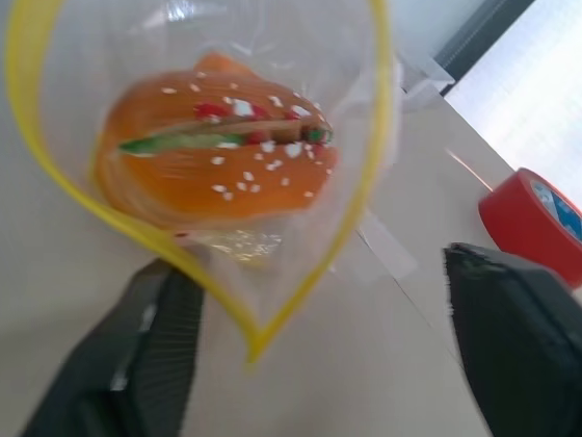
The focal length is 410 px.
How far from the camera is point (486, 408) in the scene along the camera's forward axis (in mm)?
77

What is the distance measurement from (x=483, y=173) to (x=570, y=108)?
0.36 m

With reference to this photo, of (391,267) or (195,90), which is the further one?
(391,267)

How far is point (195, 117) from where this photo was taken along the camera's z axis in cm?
12.6

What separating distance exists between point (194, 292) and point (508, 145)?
0.79 metres

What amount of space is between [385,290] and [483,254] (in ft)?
0.43

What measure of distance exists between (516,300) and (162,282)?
2.39 inches

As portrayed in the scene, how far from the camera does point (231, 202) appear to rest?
0.404 feet

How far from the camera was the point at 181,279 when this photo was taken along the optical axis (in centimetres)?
7.9

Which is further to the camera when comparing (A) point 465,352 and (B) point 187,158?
(B) point 187,158

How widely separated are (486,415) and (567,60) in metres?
0.79

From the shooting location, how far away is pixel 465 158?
1.477 ft

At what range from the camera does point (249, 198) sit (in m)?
0.13

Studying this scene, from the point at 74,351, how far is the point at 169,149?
71 mm

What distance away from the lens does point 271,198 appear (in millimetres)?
130

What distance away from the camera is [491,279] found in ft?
0.25

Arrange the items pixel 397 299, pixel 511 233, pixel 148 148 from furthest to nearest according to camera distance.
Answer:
pixel 511 233, pixel 397 299, pixel 148 148

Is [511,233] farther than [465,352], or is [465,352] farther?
[511,233]

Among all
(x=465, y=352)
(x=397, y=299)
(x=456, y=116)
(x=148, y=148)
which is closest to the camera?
(x=465, y=352)

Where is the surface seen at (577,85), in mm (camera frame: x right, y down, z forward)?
(470, -218, 667)

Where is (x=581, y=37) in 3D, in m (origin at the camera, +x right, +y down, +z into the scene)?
(0.473, -0.294, 0.660)

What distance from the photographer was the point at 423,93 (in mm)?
396

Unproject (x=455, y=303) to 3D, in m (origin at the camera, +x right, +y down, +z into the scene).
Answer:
(0.037, 0.019, 0.091)
